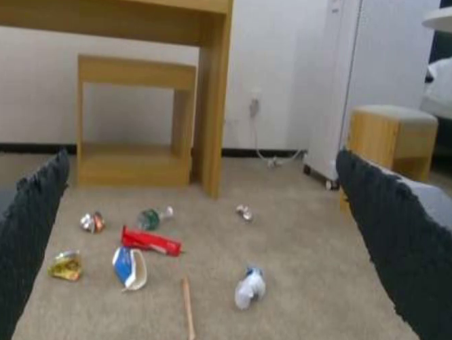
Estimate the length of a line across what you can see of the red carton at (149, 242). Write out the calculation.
True size ≈ 22.1 cm
Endpoints: (120, 235), (182, 250)
Size in the image = √((182 − 120)² + (250 − 235)²) = 64 px
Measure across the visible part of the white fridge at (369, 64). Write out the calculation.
True size ≈ 55.7 cm
Endpoints: (323, 55), (423, 75)
Size in the image = √((423 − 323)² + (75 − 55)²) = 102 px
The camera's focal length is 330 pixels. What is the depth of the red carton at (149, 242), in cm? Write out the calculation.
Distance from the camera = focal length × true size ÷ size in the image = 330 × 22.1 ÷ 64 = 114.0 cm
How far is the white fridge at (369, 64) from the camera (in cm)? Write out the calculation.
Distance from the camera = focal length × true size ÷ size in the image = 330 × 55.7 ÷ 102 = 180.2 cm
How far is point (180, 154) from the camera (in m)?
1.782
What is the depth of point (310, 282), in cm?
107.3
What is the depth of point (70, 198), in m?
1.445
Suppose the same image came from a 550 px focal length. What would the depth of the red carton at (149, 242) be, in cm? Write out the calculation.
Distance from the camera = focal length × true size ÷ size in the image = 550 × 22.1 ÷ 64 = 189.9 cm
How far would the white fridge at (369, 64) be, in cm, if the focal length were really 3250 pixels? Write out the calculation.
Distance from the camera = focal length × true size ÷ size in the image = 3250 × 55.7 ÷ 102 = 1774.8 cm
